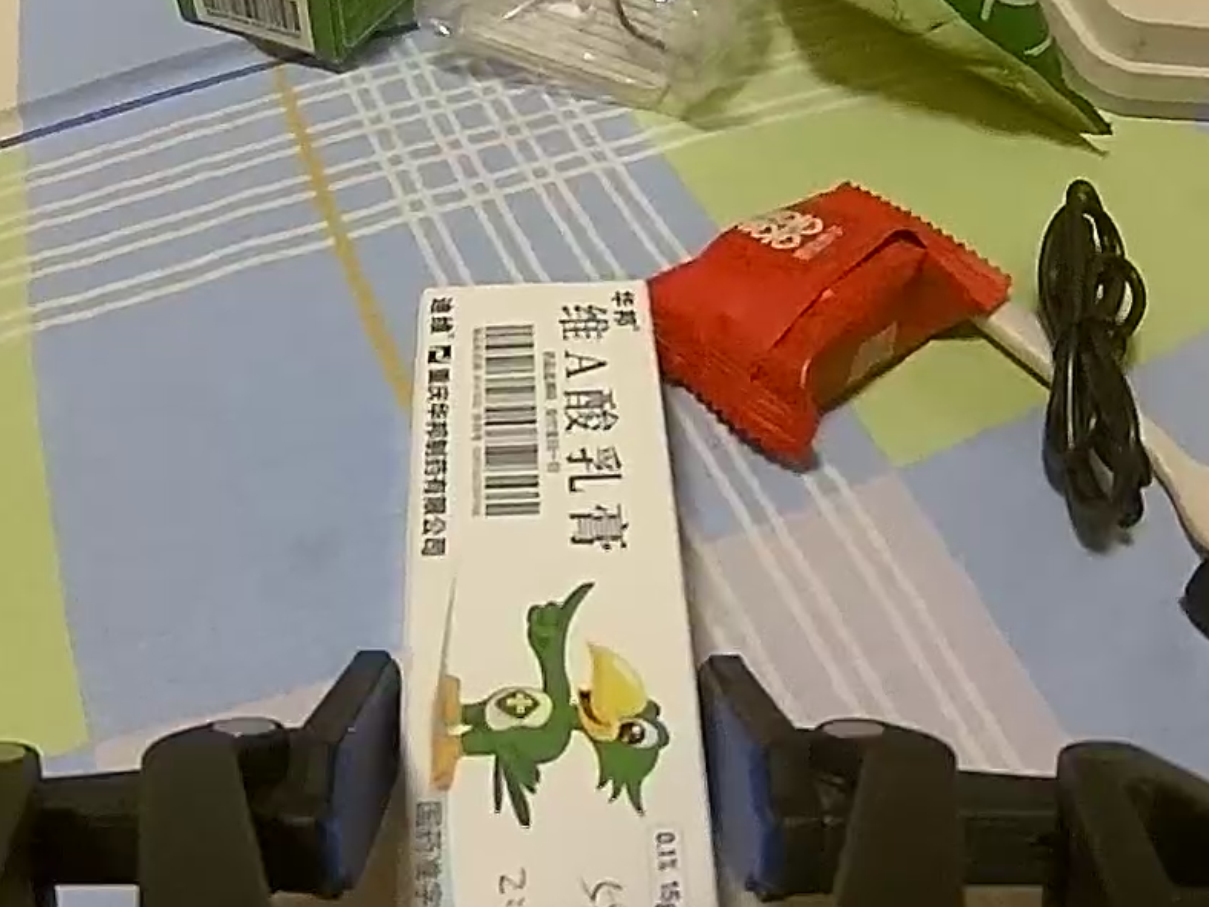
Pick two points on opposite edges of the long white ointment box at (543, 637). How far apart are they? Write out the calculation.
Physical span ≈ 3.8 cm
Endpoints: (404, 642), (692, 632)
Span in the image = √((692 - 404)² + (642 - 632)²) = 288 px
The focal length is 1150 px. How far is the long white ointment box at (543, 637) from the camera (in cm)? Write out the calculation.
Depth = focal length × physical span / span in the image = 1150 × 3.8 / 288 = 15.2 cm
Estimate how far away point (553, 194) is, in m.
0.250
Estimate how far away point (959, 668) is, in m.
0.176
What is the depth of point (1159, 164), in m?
0.260
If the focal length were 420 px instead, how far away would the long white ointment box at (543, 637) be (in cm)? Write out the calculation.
Depth = focal length × physical span / span in the image = 420 × 3.8 / 288 = 5.5 cm
